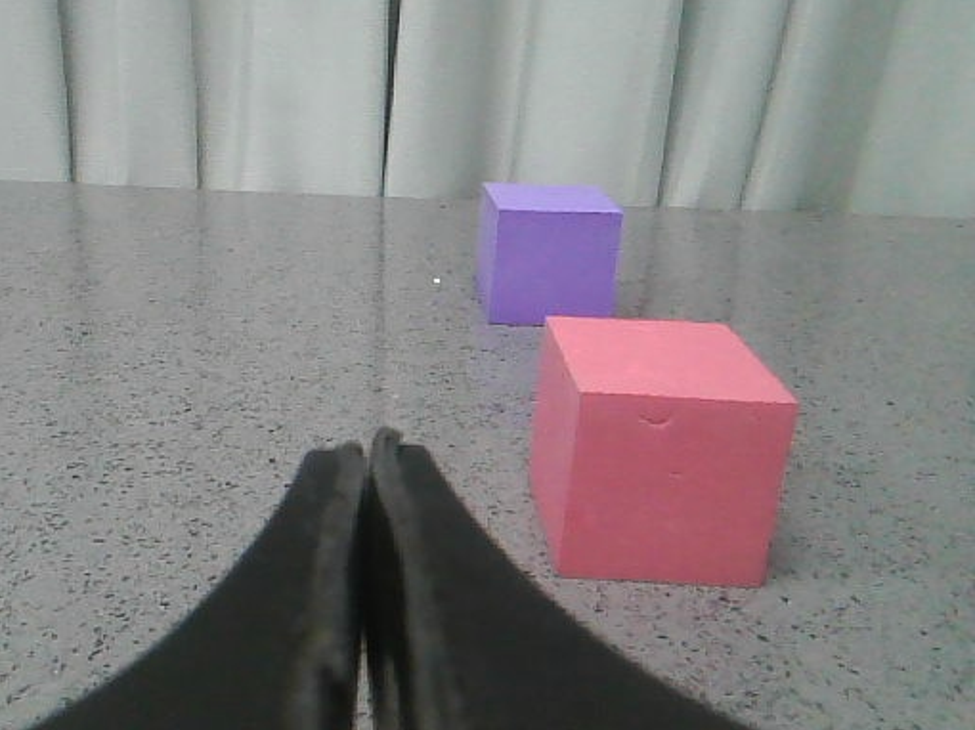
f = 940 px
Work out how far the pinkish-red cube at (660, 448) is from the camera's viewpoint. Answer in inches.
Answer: About 10 inches.
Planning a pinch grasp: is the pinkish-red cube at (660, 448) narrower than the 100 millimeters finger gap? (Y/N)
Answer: Y.
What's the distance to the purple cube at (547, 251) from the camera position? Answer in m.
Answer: I'd estimate 0.46 meters.
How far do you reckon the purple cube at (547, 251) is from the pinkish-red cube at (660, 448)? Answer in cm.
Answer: Roughly 21 centimeters in a straight line.
